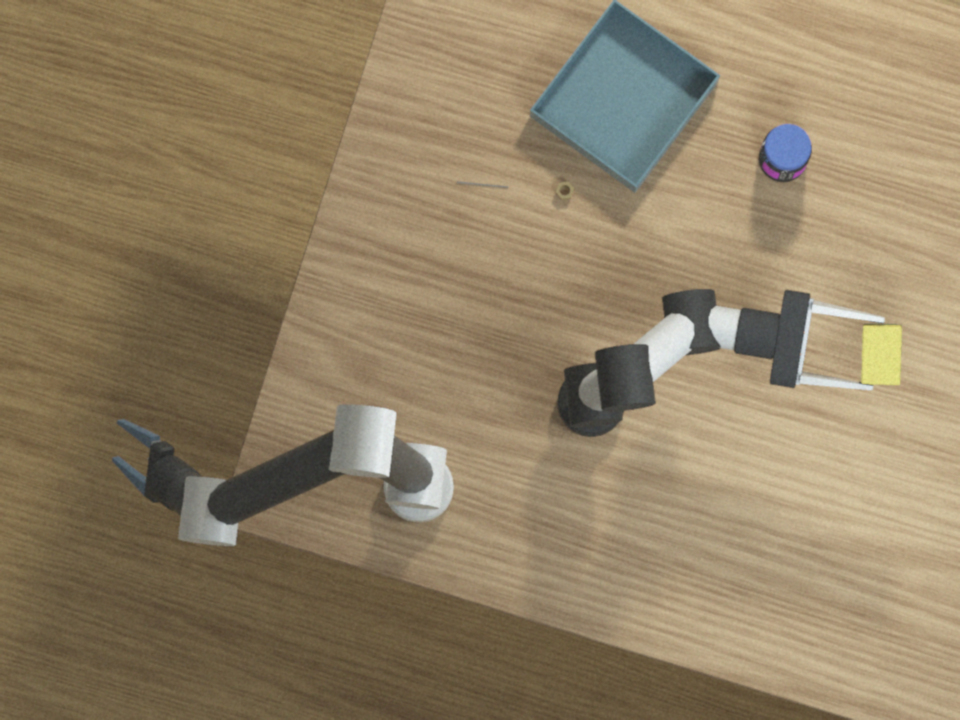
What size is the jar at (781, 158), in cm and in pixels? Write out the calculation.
Real size ≈ 9.5 cm
Endpoints: (771, 179), (797, 127)
Size in the image = sqrt((797 - 771)^2 + (179 - 127)^2) = 58 px
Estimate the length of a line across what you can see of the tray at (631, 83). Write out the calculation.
Real size ≈ 24.0 cm
Endpoints: (580, 153), (667, 37)
Size in the image = sqrt((667 - 580)^2 + (153 - 37)^2) = 145 px
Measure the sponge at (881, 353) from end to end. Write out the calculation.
Real size ≈ 9.1 cm
Endpoints: (880, 384), (882, 324)
Size in the image = sqrt((882 - 880)^2 + (384 - 324)^2) = 60 px
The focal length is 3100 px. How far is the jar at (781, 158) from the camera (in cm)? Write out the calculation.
Depth = focal length * real size / size in the image = 3100 * 9.5 / 58 = 507.8 cm
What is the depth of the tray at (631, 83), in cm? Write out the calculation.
Depth = focal length * real size / size in the image = 3100 * 24.0 / 145 = 513.1 cm
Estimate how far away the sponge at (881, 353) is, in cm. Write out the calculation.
Depth = focal length * real size / size in the image = 3100 * 9.1 / 60 = 470.2 cm
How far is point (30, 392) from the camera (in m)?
5.732
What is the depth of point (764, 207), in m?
4.903
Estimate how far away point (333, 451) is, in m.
4.259
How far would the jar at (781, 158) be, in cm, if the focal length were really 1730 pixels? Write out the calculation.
Depth = focal length * real size / size in the image = 1730 * 9.5 / 58 = 283.4 cm
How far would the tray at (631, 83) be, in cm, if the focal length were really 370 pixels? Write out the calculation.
Depth = focal length * real size / size in the image = 370 * 24.0 / 145 = 61.2 cm
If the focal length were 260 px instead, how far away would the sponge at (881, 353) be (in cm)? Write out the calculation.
Depth = focal length * real size / size in the image = 260 * 9.1 / 60 = 39.4 cm
